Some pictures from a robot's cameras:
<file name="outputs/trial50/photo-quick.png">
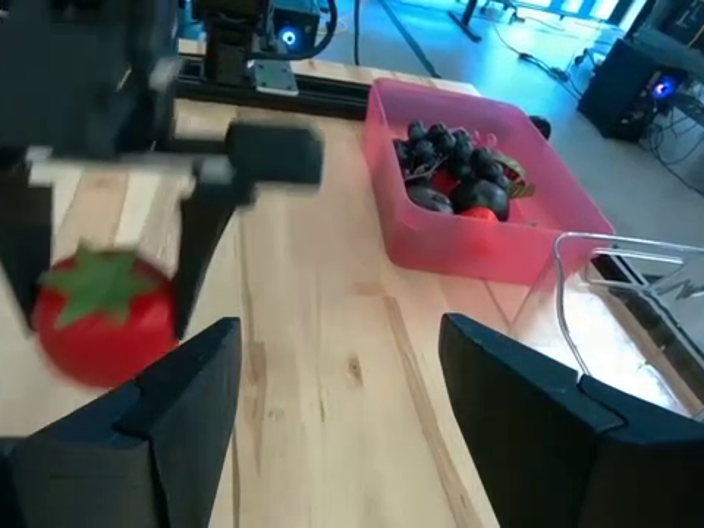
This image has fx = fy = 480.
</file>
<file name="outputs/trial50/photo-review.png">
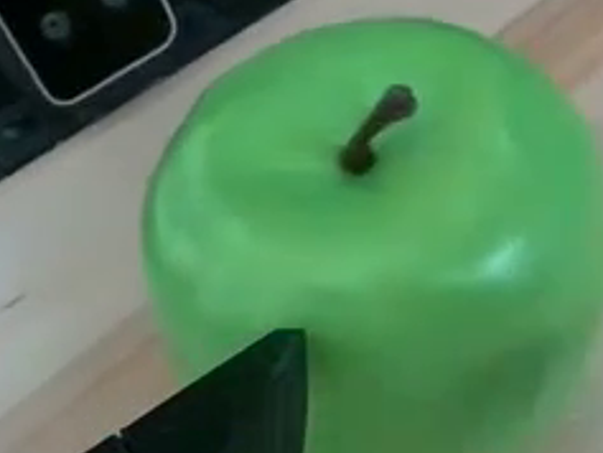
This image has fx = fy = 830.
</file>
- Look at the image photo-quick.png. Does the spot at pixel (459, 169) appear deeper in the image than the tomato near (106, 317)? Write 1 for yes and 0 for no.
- 1
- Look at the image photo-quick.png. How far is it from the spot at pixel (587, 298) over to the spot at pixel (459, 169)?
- 16.6 cm.
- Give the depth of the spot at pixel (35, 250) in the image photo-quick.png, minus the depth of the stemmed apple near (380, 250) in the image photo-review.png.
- 9.2 cm.
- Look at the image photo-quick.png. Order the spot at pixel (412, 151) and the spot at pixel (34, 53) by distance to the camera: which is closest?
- The spot at pixel (34, 53).
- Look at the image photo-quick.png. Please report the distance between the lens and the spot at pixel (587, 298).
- 45.8 cm.
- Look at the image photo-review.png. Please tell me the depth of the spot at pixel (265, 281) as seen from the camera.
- 11.6 cm.
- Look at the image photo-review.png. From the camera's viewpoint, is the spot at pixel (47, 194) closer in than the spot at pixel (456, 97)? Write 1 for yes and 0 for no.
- 0
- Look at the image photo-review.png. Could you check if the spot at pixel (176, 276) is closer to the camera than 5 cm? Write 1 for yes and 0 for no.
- 0
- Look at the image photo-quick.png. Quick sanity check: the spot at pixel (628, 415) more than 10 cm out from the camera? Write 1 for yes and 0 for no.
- 0
